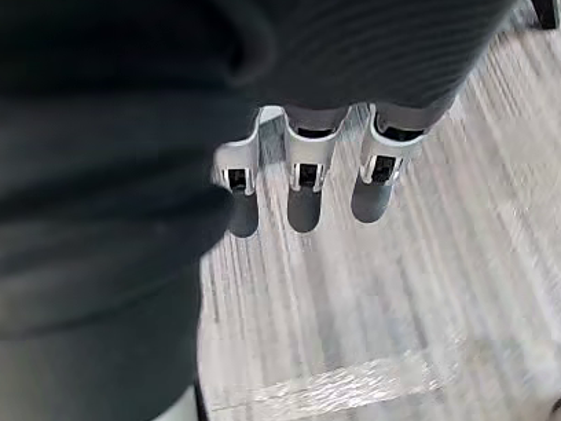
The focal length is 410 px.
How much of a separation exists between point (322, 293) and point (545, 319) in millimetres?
300

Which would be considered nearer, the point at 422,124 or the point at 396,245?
the point at 422,124

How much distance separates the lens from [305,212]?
17.6 centimetres

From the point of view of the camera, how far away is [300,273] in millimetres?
684

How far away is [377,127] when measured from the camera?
0.114 metres

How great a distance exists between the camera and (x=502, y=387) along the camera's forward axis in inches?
20.23

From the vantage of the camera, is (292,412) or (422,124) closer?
(422,124)

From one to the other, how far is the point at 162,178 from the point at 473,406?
0.590 meters

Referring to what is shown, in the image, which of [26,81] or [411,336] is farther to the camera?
[411,336]

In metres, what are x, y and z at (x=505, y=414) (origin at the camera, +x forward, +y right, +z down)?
(0.502, 0.279, 0.254)

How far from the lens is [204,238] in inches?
2.47

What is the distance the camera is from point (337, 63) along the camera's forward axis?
6.3 cm

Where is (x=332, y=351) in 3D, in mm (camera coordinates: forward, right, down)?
(616, 77, 214)

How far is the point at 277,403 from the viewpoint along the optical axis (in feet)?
2.051

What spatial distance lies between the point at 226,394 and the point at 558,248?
533mm

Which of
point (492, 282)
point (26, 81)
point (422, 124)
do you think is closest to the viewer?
point (26, 81)

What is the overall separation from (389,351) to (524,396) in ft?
0.556

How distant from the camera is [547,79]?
63.2cm

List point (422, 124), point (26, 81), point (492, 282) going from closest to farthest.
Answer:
point (26, 81) → point (422, 124) → point (492, 282)

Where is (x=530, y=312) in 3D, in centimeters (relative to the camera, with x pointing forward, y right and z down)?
(53.1, 32.0, 13.3)

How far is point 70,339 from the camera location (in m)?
0.054

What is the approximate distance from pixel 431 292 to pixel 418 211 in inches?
4.92

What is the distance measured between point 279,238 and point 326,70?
665 mm
